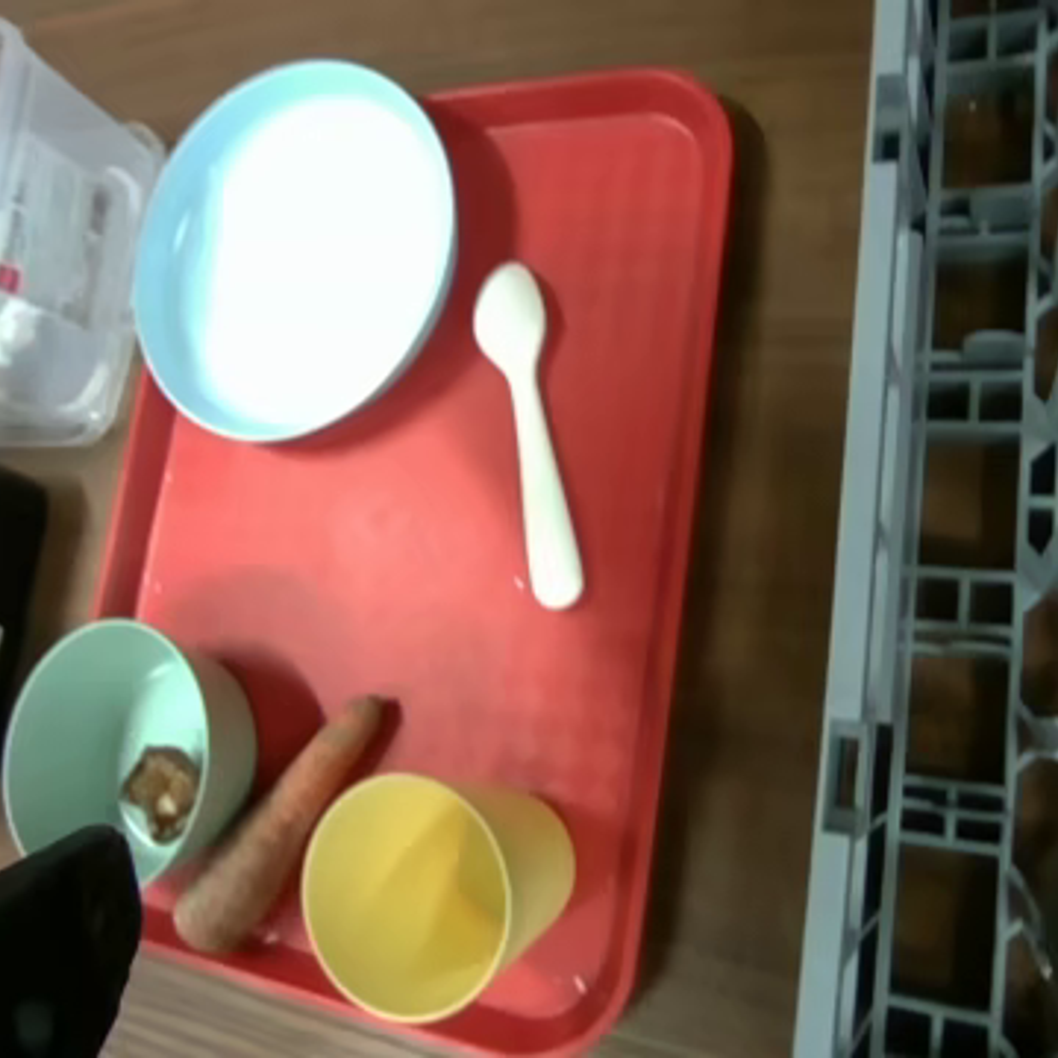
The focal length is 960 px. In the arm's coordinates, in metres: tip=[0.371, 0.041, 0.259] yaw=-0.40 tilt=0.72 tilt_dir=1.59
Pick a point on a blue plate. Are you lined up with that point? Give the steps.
Blue plate: pixel (295, 251)
Spot straight below the gripper: (839, 776)
Gap right in the picture ≈ -0.251 m
Gap up in the picture ≈ 0.247 m
Picture right, in the arm's axes = (cos(yaw), sin(yaw)) = (cos(-0.40), sin(-0.40)) = (0.921, -0.389)
Picture up, in the arm's axes = (-sin(yaw), cos(yaw)) = (0.389, 0.921)
Move = gap right * picture right + gap up * picture up = -0.251 * (0.921, -0.389) + 0.247 * (0.389, 0.921) = (-0.135, 0.325) m
Target = tip + move = (0.371, 0.041) + (-0.135, 0.325) = (0.236, 0.366) m
Distance to move = sqrt((-0.135)^2 + 0.325^2) = 0.352 m
Lined up (within 0.02 m)? 0.352 >= 0.02, so no
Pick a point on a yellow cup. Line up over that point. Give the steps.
Yellow cup: pixel (439, 856)
Spot straight below the gripper: (839, 776)
Gap right in the picture ≈ -0.149 m
Gap up in the picture ≈ -0.032 m
Picture right, in the arm's axes = (cos(yaw), sin(yaw)) = (cos(-0.40), sin(-0.40)) = (0.921, -0.389)
Picture up, in the arm's axes = (-sin(yaw), cos(yaw)) = (0.389, 0.921)
Move = gap right * picture right + gap up * picture up = -0.149 * (0.921, -0.389) + (-0.032) * (0.389, 0.921) = (-0.150, 0.028) m
Target = tip + move = (0.371, 0.041) + (-0.150, 0.028) = (0.221, 0.069) m
Distance to move = sqrt((-0.150)^2 + 0.028^2) = 0.153 m
Lined up to begin with (within 0.02 m)? 0.153 >= 0.02, so no
